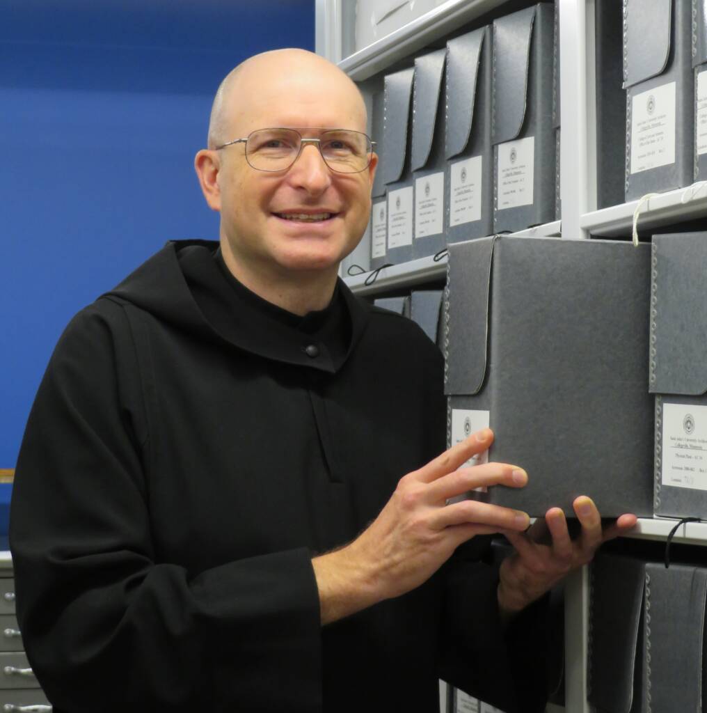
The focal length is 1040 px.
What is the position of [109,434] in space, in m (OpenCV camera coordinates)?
(-0.29, 0.09, 1.23)

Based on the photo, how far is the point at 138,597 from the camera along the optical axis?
1147 millimetres

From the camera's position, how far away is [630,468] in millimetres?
1205

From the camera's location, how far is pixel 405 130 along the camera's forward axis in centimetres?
182

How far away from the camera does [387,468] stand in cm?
141

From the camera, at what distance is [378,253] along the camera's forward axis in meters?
1.96

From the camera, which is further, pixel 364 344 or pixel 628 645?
pixel 364 344

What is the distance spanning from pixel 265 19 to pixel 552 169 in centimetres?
190

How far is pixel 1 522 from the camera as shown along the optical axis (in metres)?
2.95

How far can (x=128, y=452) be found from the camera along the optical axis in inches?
48.7

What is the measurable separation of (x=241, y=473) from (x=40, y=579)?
27 centimetres

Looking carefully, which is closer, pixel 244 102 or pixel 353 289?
pixel 244 102

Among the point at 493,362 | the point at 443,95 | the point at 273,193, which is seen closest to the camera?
the point at 493,362

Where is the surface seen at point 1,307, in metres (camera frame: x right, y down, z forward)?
(-1.00, -0.14, 2.95)

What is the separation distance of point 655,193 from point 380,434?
48 centimetres

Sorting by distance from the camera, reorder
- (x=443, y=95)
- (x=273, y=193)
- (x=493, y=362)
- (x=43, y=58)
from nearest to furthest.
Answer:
(x=493, y=362) < (x=273, y=193) < (x=443, y=95) < (x=43, y=58)

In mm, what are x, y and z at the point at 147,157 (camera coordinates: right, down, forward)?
(-602, -583, 3041)

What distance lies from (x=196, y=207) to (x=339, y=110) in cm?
173

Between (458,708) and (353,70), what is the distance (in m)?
1.16

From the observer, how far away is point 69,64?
9.91 ft

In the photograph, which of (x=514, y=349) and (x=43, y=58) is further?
(x=43, y=58)

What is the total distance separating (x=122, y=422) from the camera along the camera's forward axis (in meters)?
1.25

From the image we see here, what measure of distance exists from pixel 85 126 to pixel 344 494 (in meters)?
2.02
